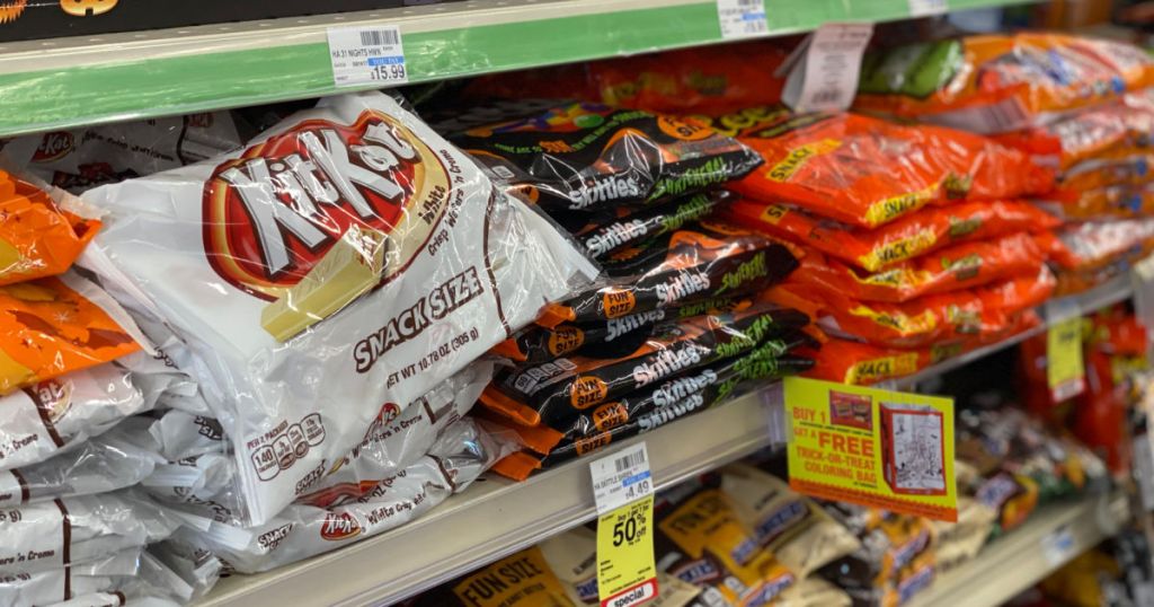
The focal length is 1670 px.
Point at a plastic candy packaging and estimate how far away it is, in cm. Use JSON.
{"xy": [328, 280], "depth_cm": 88.9}
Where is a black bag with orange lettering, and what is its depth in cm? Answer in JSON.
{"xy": [627, 371], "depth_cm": 102.8}
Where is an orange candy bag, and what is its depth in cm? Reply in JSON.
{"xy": [896, 232], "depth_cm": 116.4}
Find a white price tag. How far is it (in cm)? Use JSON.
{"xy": [827, 68], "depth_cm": 128.1}
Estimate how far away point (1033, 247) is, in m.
1.282
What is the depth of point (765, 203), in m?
1.167
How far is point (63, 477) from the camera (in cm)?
86.3
